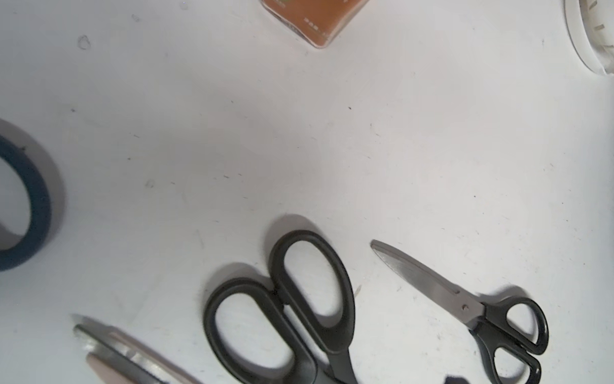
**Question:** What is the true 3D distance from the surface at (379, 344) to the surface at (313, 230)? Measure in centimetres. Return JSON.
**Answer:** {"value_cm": 7.8}

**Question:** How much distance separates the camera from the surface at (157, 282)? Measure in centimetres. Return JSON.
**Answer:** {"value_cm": 16.3}

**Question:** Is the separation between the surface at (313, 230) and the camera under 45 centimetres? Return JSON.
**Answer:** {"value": true}

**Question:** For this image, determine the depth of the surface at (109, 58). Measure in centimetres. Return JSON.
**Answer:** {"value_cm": 16.5}

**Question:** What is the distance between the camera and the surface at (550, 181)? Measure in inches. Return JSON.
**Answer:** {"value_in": 10.7}

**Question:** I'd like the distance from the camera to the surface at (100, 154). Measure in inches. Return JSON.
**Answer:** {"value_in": 6.3}

